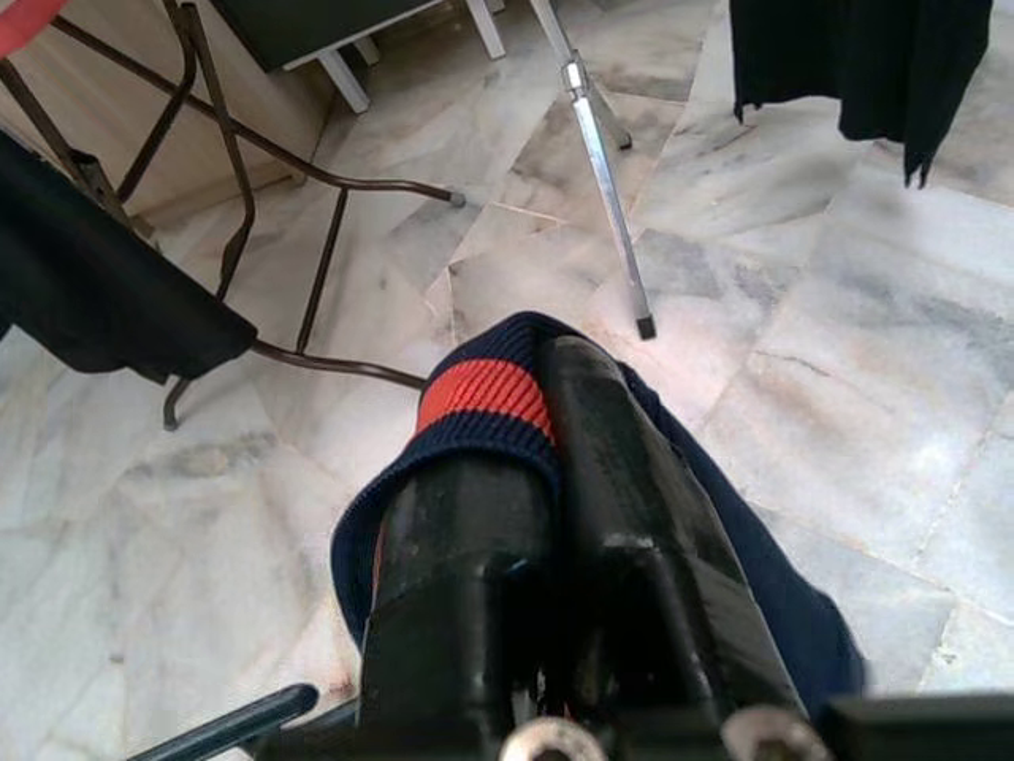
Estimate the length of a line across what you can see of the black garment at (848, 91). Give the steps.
Actual size ≈ 27.5 cm
Edges: (737, 91), (964, 91)
Size in pixels = 964 − 737 = 227 px
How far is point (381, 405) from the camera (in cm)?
108.1
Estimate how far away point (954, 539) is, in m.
0.661
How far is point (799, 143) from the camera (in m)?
1.019
